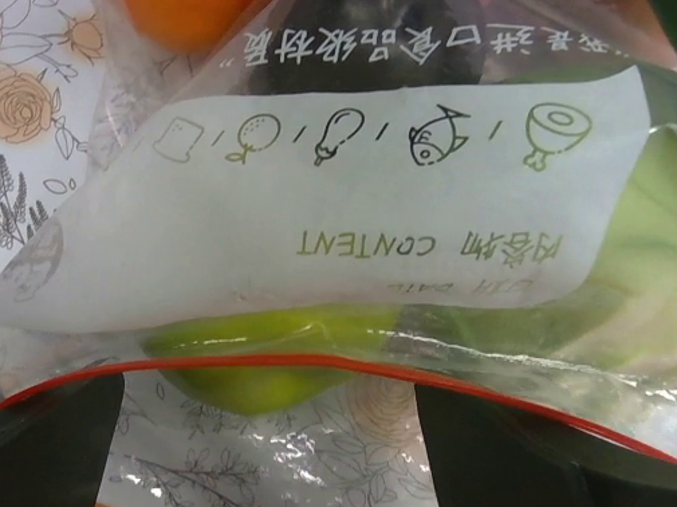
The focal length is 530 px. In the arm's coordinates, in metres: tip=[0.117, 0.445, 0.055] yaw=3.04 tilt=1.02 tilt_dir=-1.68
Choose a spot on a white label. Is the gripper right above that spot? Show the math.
White label: at (433, 195)
Going straight down, the gripper lands at: (266, 372)
Error right in the picture: about 0.032 m
Error up in the picture: about 0.032 m
Picture right, in the arm's axes = (cos(yaw), sin(yaw)) = (cos(3.04), sin(3.04)) = (-0.995, 0.101)
Picture up, in the arm's axes = (-sin(yaw), cos(yaw)) = (-0.101, -0.995)
Move = error right * picture right + error up * picture up = 0.032 * (-0.995, 0.101) + 0.032 * (-0.101, -0.995) = (-0.035, -0.029) m
Target = tip + move = (0.117, 0.445) + (-0.035, -0.029) = (0.082, 0.416) m
Length of the move = sqrt((-0.035)^2 + (-0.029)^2) = 0.045 m
Lined up (within 0.02 m)? 0.045 >= 0.02, so no
